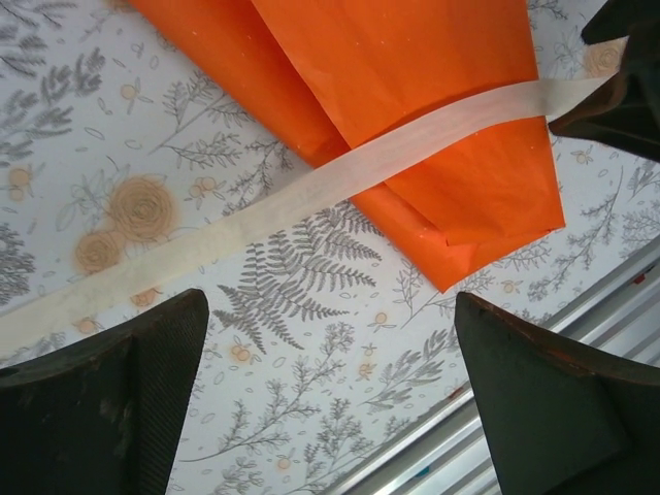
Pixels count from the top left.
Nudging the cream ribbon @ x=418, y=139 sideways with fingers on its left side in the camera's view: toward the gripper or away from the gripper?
Away from the gripper.

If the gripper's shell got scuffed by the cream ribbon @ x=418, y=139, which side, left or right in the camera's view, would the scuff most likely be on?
Right.

